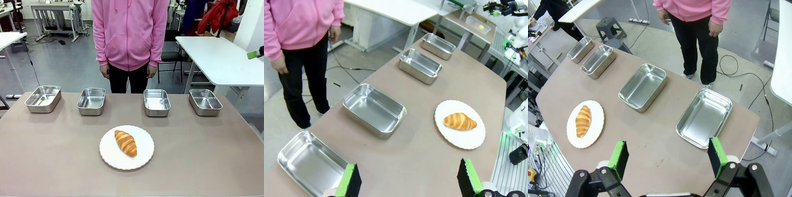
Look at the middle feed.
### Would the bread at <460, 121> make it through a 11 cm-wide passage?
yes

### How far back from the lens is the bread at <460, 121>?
61.1 cm

